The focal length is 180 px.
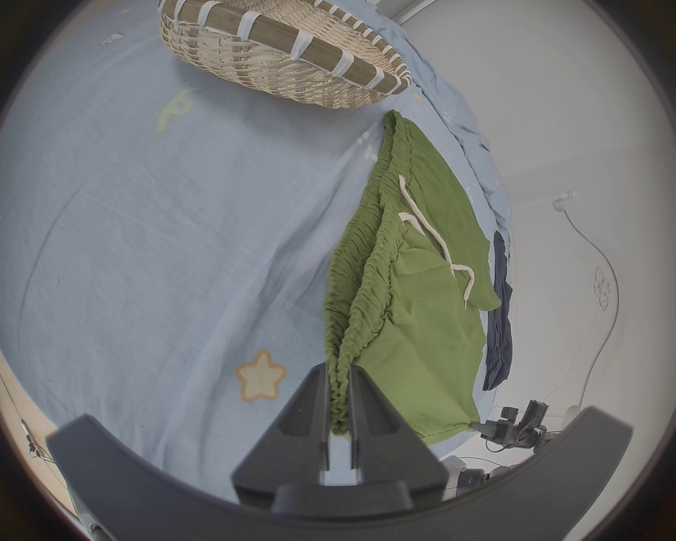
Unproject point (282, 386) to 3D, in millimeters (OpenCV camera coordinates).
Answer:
(-40, 85, 117)

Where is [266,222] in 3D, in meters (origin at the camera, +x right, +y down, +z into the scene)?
(-0.050, -0.034, 0.121)

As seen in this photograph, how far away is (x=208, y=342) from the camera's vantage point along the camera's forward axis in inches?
3.68

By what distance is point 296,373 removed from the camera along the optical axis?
0.408 feet

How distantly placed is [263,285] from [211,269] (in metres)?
0.035

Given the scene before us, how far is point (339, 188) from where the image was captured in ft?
0.522

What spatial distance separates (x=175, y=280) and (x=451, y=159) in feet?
1.881

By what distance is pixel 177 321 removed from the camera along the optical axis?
0.279 ft

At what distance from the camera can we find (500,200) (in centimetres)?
61.2

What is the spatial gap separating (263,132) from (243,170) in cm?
4.2

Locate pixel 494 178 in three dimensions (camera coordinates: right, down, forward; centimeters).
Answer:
(65.7, -38.5, 56.4)

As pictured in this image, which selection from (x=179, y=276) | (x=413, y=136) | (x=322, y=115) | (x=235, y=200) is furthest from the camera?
(x=413, y=136)

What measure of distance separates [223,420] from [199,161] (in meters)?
0.179

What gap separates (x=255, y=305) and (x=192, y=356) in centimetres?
5.3

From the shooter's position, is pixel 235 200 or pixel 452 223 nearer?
pixel 235 200

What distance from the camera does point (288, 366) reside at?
0.122 m

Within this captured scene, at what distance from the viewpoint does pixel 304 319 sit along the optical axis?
0.434 ft

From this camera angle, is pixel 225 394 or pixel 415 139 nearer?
pixel 225 394

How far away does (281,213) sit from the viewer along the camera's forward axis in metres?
0.127

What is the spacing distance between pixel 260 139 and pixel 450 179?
31.9cm

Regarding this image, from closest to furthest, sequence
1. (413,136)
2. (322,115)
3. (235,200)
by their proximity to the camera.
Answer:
(235,200) → (322,115) → (413,136)

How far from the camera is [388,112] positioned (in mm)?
213

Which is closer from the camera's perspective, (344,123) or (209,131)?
(209,131)
